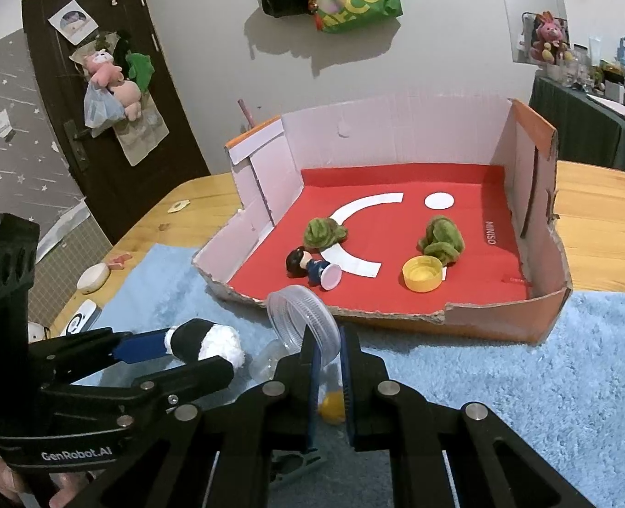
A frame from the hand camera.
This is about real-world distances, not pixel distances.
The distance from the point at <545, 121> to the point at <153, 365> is 14.1 in.
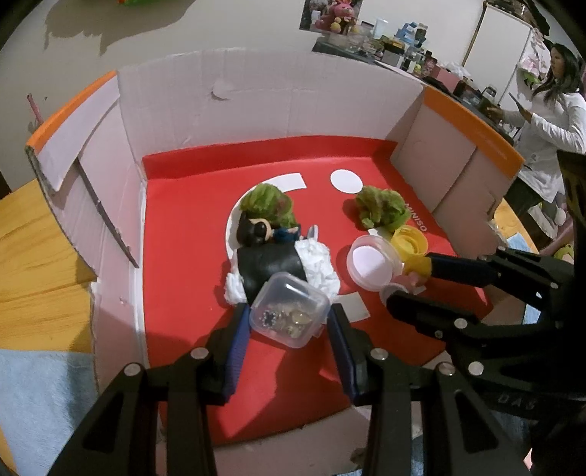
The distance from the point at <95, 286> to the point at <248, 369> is 3.4 in.
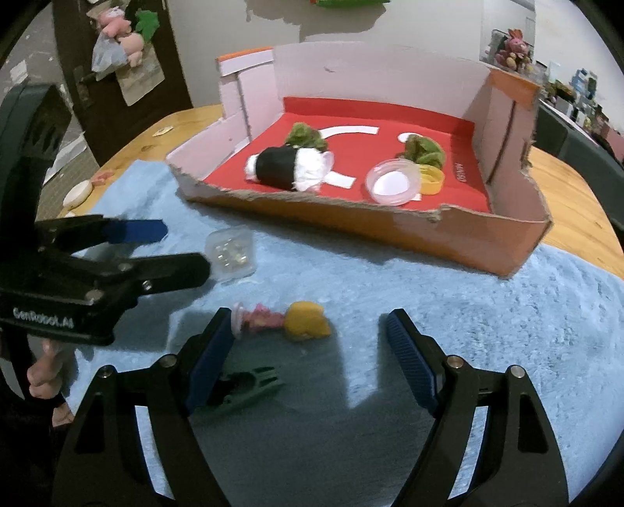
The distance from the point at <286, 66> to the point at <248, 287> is 11.0 in.
